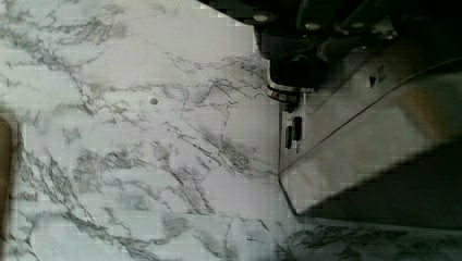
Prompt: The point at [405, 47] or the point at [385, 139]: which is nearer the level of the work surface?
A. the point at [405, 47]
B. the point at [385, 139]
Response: B.

